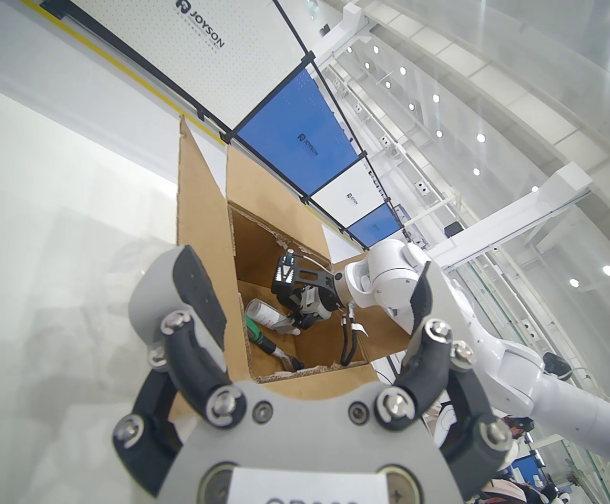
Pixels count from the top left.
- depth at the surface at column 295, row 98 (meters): 2.24
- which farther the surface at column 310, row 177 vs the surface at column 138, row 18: surface at column 310, row 177
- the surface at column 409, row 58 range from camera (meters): 5.98
